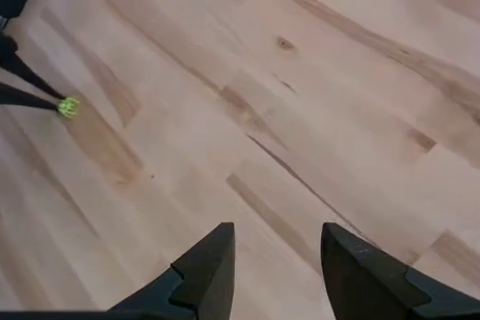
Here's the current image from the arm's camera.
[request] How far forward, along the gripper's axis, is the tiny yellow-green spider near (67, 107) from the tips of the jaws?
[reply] Roughly 0.301 m ahead of the tips.
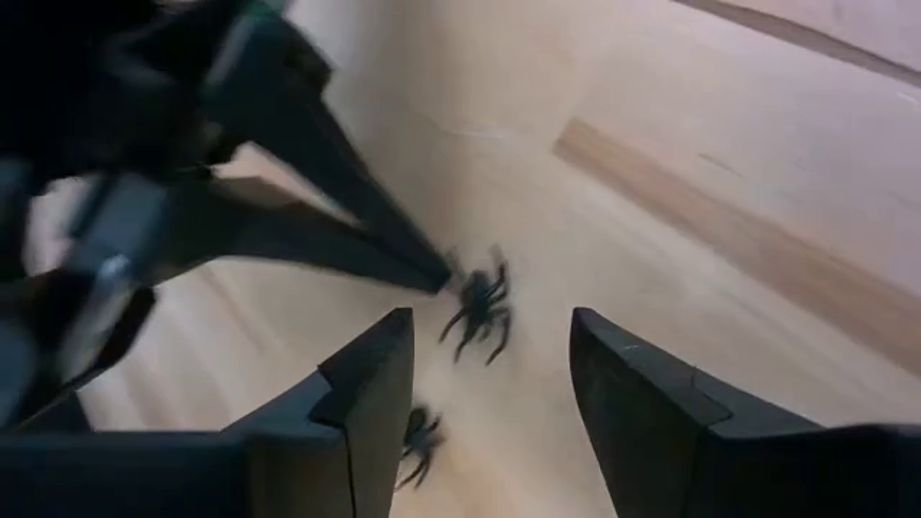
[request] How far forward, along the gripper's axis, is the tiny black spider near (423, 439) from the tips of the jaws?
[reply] Roughly 0.031 m ahead of the tips.
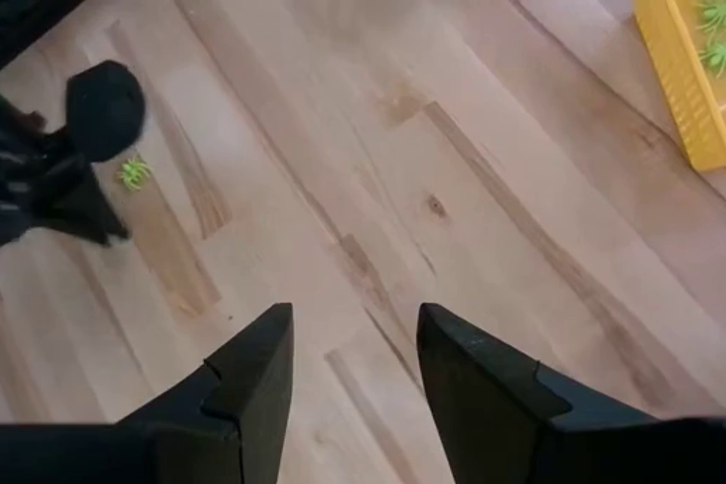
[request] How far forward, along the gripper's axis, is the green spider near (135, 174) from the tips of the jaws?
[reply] Roughly 0.298 m ahead of the tips.
